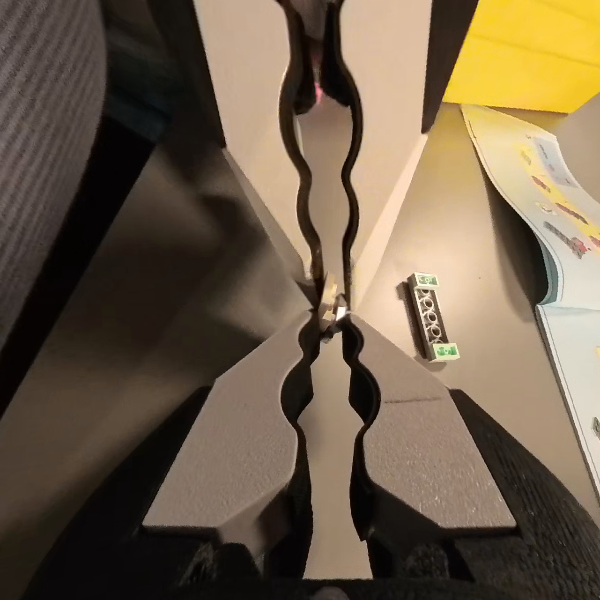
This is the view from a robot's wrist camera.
Along the viewing direction, how far away is the yellow bin at <565, 32> (mm)? The z-distance from the camera to the yellow bin at <565, 32> is 273 millimeters.
Is pixel <102, 145> farther from the camera than pixel <212, 357>? Yes
For the brown table at <503, 369> and pixel <250, 483>, whose distance to the camera is larger? Of the brown table at <503, 369> and pixel <250, 483>, the one farther from the camera is the brown table at <503, 369>.
Is pixel <340, 324> nearer the camera than pixel <542, 19>, or is it the reverse? Of pixel <340, 324> and pixel <542, 19>, the camera is closer to pixel <340, 324>.
What depth does the camera see pixel <236, 113> at (mm)? The camera sees pixel <236, 113> at a depth of 125 millimeters.
Depth to pixel <101, 443>, please. (in mm) The distance between the lens and pixel <101, 443> is 122 millimeters.
Please compute the straight-line distance between the brown table at <503, 369> and the yellow bin at <565, 32>. (in mm) The direct distance between the brown table at <503, 369> and the yellow bin at <565, 32> works out to 242 millimeters.
Let me check the distance from pixel <542, 19> to pixel <236, 113>. (in mm) Pixel <236, 113> lies at a distance from pixel <542, 19> of about 244 millimeters.
